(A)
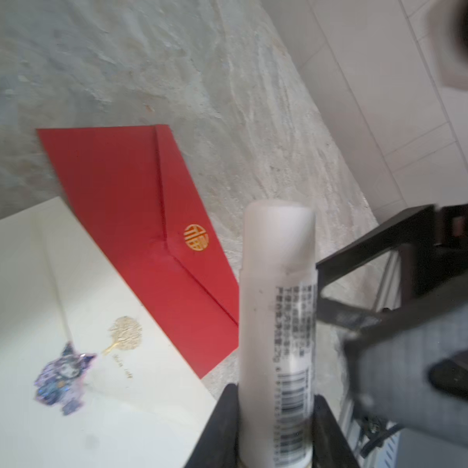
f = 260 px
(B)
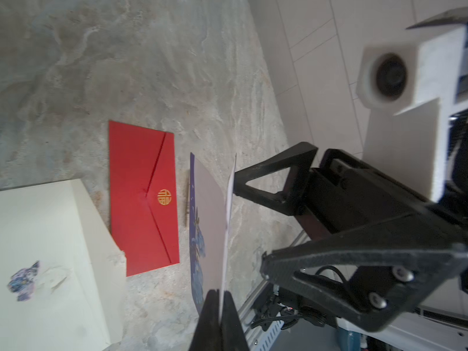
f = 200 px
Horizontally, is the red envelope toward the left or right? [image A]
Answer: left
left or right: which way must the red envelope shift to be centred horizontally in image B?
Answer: right
